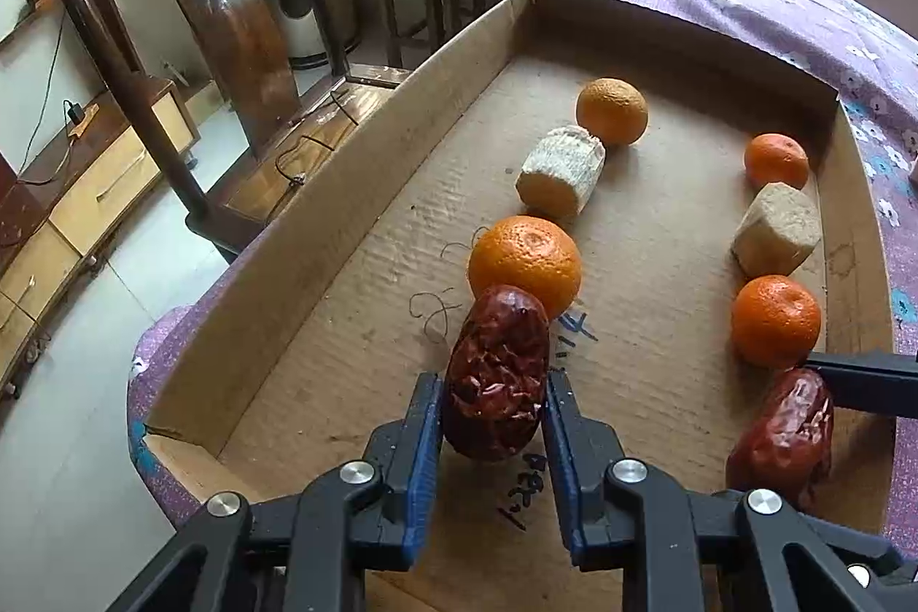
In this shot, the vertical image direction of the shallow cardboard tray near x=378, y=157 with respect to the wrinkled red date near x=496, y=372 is up.
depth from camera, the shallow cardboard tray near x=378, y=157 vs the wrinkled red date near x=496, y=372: farther
